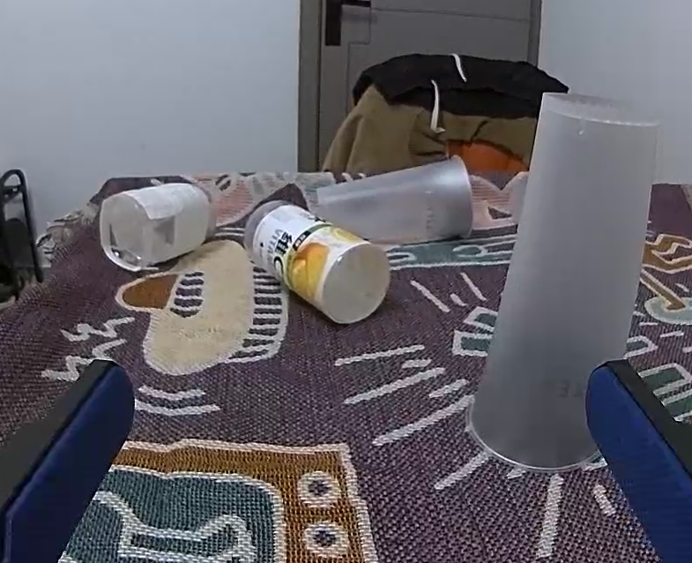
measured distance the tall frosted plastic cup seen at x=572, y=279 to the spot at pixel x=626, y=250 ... 1.1 inches
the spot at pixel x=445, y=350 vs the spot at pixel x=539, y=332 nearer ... the spot at pixel x=539, y=332
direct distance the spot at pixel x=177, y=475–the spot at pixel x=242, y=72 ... 65.7 inches
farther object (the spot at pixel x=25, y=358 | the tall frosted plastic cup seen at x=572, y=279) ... the spot at pixel x=25, y=358
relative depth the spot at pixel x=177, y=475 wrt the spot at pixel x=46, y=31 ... -49.2 inches
